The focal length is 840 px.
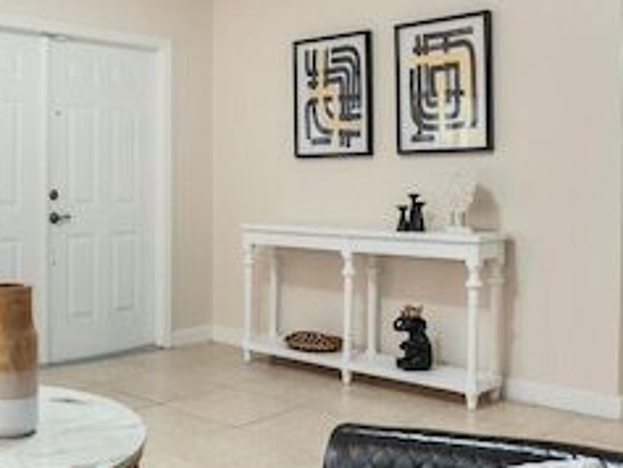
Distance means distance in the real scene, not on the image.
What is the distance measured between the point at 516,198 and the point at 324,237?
98cm

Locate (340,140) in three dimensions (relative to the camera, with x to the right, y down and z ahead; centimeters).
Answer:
(14, -56, 514)

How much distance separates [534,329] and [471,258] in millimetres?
516

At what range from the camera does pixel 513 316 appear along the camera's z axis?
15.2 feet

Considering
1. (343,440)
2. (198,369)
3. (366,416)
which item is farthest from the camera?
(198,369)

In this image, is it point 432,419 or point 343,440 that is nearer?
point 343,440

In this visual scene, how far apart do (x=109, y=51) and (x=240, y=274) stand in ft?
5.69

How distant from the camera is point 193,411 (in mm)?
4090

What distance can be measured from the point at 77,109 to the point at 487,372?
8.77 feet

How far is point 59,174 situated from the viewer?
4816mm

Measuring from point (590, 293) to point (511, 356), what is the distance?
519 millimetres

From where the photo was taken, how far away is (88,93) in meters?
4.95

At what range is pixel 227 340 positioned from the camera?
18.9ft

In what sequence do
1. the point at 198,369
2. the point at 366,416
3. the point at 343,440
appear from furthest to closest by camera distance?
the point at 198,369 → the point at 366,416 → the point at 343,440

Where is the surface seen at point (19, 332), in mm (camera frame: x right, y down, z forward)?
(-701, 242, 1951)

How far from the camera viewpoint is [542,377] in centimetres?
456

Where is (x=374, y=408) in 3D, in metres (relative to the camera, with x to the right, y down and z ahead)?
(0.27, 0.85, 4.38)

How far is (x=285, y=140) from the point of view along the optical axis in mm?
5418

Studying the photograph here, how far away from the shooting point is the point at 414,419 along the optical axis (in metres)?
4.26

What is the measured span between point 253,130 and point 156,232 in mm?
931

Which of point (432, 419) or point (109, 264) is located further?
point (109, 264)

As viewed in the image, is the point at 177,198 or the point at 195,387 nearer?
the point at 195,387

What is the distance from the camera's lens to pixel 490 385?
456cm
